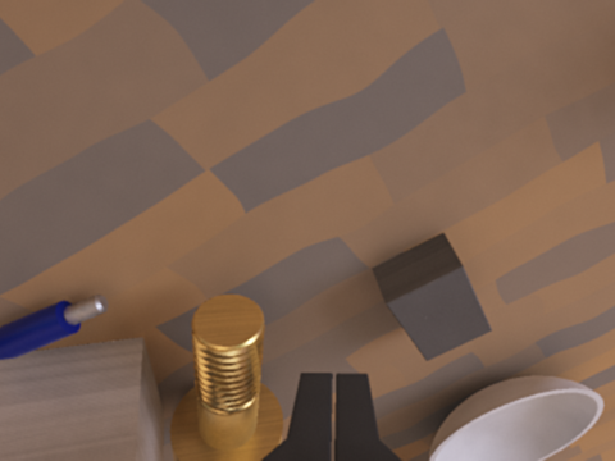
| point column 482, row 401 distance from viewpoint | 216 millimeters |
| the bowl near column 518, row 423–the bolt near column 227, row 388 distance | 194 millimeters |
| the cube near column 58, row 407 camera depth | 145 millimeters |
